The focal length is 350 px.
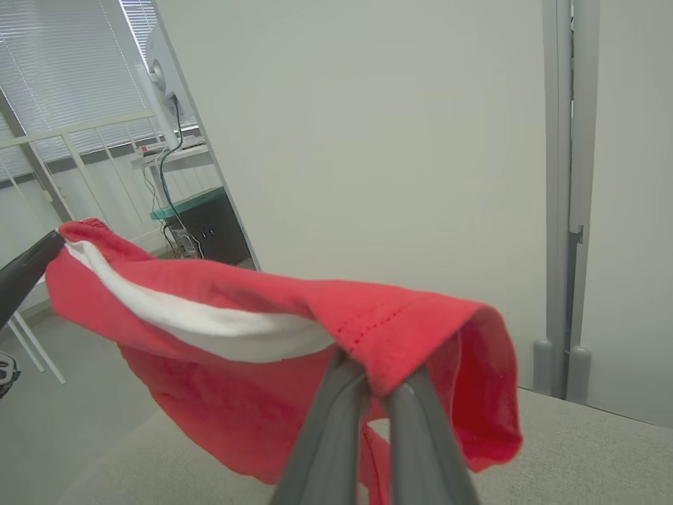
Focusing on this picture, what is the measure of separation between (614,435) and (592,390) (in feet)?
1.269

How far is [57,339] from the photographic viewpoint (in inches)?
83.72

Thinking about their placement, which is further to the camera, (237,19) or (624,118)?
(237,19)

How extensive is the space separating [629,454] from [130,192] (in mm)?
3133

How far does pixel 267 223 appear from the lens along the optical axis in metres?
1.164

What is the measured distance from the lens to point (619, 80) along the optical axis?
0.452 m

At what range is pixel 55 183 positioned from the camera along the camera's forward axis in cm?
246.1

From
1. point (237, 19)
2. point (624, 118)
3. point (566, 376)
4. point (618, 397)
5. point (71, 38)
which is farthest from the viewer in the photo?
point (71, 38)

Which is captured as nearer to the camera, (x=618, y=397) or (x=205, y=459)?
(x=205, y=459)

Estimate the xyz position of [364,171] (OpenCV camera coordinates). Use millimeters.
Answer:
(65, -186, 815)

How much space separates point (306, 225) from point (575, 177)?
0.692 metres

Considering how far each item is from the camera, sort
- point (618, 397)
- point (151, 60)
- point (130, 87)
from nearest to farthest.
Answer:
point (618, 397)
point (151, 60)
point (130, 87)

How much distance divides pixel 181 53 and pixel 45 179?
1999mm

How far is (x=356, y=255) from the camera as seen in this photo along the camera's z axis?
0.955 metres

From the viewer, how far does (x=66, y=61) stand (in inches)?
96.57

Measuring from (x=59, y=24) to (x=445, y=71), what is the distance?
2861 mm

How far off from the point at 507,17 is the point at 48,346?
2647 millimetres

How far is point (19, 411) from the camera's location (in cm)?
158.3

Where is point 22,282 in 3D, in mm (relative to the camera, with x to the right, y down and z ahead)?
(-204, 20, 239)

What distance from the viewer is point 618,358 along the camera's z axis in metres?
0.594

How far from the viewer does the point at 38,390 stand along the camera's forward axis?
167.4 cm

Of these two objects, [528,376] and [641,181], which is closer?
[641,181]

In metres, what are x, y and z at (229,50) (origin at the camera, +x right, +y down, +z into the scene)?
(-0.267, -0.507, 0.938)
